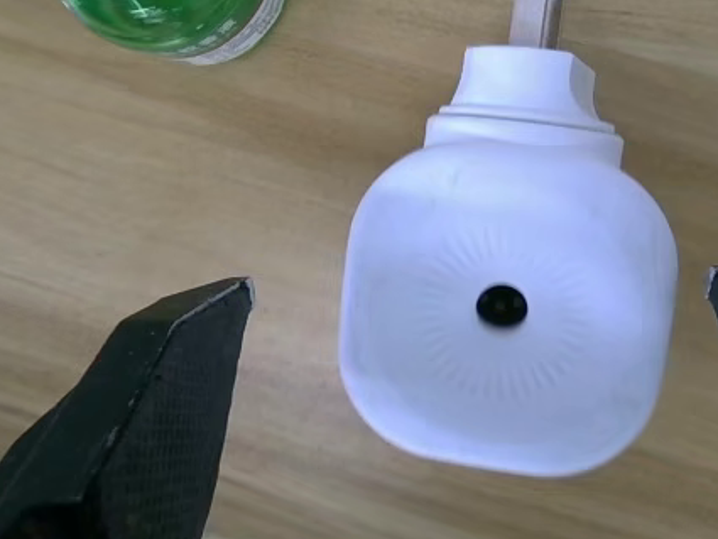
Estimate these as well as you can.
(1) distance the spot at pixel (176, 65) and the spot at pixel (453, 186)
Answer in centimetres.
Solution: 8.7 cm.
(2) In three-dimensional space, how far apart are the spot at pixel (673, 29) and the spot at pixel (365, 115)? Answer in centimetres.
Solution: 7.0 cm.
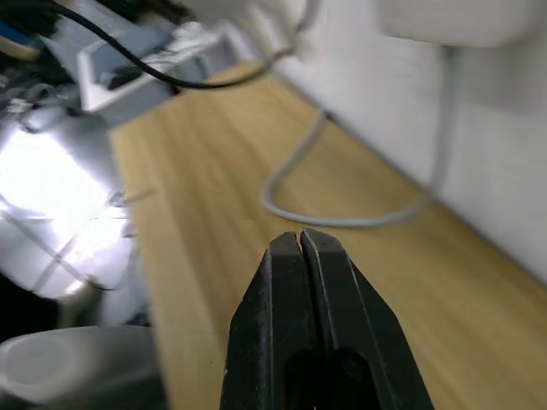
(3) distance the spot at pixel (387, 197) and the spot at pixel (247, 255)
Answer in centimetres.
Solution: 15.3 cm.
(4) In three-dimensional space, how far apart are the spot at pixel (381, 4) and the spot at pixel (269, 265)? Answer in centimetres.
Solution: 21.2 cm.
